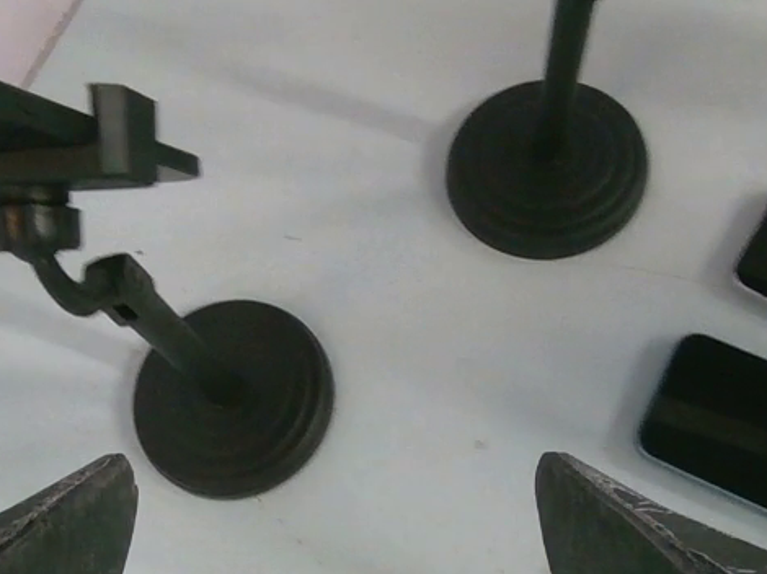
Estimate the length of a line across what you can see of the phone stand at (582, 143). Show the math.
True size ~ 10.0 cm
Opposite edges: (504, 90), (644, 186)
Size in the image = sqrt((644 - 504)**2 + (186 - 90)**2) = 170 px
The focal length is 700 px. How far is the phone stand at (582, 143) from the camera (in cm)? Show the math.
Depth = focal length * true size / size in the image = 700 * 10.0 / 170 = 41.2 cm
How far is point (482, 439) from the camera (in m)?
0.366
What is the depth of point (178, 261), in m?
0.435
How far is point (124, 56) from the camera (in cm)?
50.0
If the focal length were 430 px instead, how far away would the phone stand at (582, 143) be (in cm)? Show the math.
Depth = focal length * true size / size in the image = 430 * 10.0 / 170 = 25.3 cm
